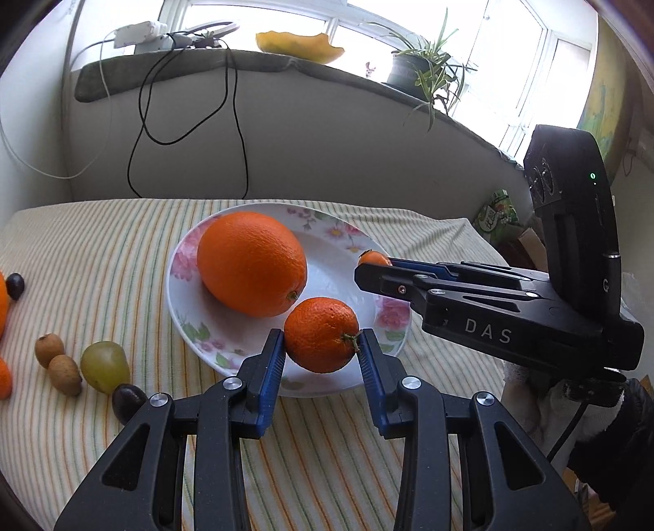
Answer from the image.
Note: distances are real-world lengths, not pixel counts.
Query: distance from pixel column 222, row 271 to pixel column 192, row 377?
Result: Roughly 7 centimetres
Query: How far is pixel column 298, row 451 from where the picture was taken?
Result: Roughly 11 centimetres
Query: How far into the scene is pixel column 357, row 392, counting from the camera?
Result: Roughly 15 centimetres
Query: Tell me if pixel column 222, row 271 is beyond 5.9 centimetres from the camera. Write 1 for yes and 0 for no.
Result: 1
